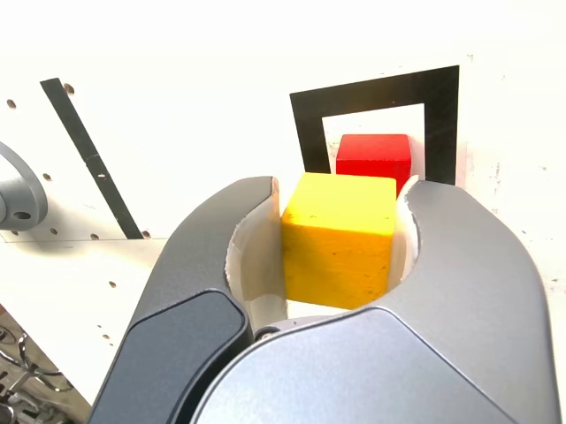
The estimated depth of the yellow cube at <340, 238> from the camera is 110 millimetres.
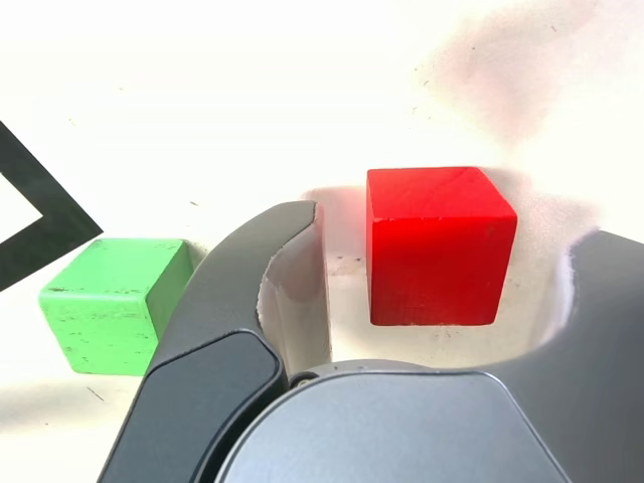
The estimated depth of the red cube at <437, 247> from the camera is 113 millimetres.
